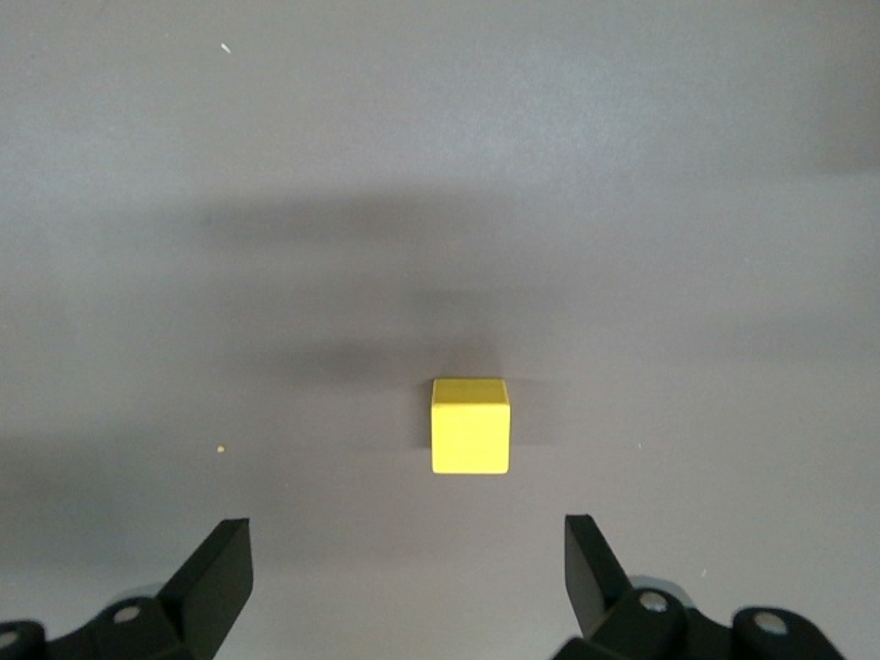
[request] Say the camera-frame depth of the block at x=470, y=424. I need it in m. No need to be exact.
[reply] 0.34 meters
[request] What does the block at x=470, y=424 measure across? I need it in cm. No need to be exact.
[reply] 5 centimeters
